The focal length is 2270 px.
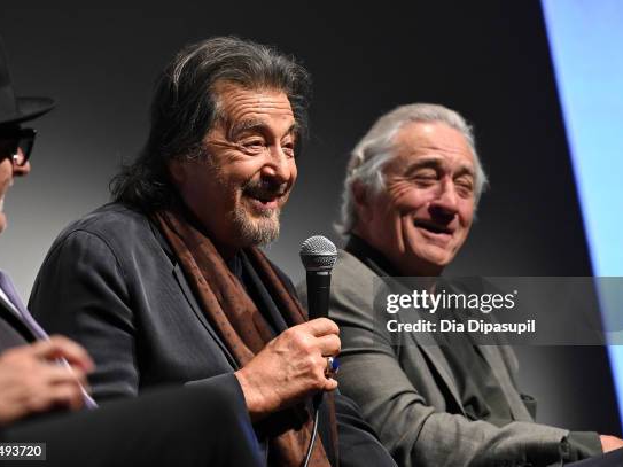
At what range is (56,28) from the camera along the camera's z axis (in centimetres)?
643

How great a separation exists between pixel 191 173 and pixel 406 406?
0.93 m

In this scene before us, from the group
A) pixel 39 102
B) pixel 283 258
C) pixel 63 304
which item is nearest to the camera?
pixel 39 102

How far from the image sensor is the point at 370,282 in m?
6.12

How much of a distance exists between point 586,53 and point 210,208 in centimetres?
337

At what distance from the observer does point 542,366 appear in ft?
25.6

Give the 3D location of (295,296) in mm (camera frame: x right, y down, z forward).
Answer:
(-37, 146, 5258)

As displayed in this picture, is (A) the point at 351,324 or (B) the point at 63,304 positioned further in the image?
(A) the point at 351,324

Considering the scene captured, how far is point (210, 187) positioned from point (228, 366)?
590mm

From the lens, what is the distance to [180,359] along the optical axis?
4.34 metres

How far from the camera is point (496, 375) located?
627 centimetres

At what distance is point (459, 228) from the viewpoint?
6493 millimetres

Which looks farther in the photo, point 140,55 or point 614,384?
point 614,384

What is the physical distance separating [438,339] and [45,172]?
1.22 m

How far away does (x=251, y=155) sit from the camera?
16.1ft

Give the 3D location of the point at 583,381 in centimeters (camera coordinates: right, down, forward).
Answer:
(94, 51, 785)

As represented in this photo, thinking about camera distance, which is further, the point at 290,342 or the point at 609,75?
the point at 609,75

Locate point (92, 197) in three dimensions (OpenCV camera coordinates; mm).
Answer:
(-632, -103, 6535)

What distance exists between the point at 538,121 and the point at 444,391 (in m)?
2.18

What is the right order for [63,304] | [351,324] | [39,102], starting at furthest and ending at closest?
[351,324], [63,304], [39,102]

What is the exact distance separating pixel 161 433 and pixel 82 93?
4190mm

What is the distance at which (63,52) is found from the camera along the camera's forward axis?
21.1 feet

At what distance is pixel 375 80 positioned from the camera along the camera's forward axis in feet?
24.5
